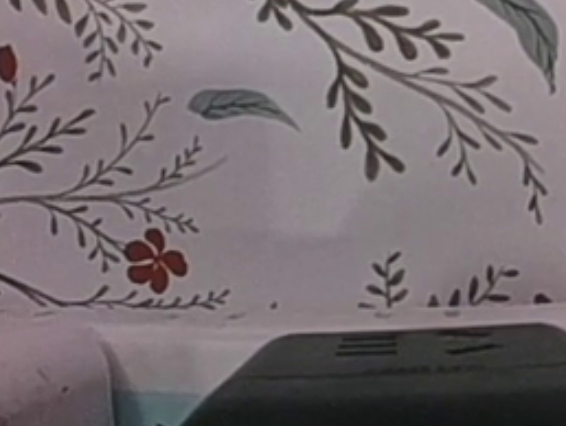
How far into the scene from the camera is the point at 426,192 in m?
0.155

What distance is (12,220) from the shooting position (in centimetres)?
17.5

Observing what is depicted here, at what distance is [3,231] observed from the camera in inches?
6.90

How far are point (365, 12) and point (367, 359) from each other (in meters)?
0.092

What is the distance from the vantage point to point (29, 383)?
0.107 meters

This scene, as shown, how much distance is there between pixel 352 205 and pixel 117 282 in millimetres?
56

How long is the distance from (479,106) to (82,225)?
93 mm

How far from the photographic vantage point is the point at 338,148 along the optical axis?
0.159 m

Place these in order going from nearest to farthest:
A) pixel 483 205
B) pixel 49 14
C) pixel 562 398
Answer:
pixel 562 398, pixel 483 205, pixel 49 14

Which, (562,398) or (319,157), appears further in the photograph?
(319,157)

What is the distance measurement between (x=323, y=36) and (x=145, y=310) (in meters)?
0.072

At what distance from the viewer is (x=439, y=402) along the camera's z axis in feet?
0.225

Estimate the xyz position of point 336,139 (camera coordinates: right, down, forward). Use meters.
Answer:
(0.011, -0.016, 0.159)

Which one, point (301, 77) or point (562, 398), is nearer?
point (562, 398)

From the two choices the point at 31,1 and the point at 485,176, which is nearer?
the point at 485,176

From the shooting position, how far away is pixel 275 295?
0.161 metres

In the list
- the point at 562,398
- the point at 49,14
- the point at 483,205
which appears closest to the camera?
the point at 562,398

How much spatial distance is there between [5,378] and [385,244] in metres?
0.085

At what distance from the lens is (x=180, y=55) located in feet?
0.547

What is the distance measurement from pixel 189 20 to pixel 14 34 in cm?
4.7

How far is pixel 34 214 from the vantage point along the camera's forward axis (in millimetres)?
174

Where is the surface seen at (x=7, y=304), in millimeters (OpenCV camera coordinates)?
(-68, 22, 175)

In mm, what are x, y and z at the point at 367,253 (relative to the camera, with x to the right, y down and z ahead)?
(18, 9, 157)
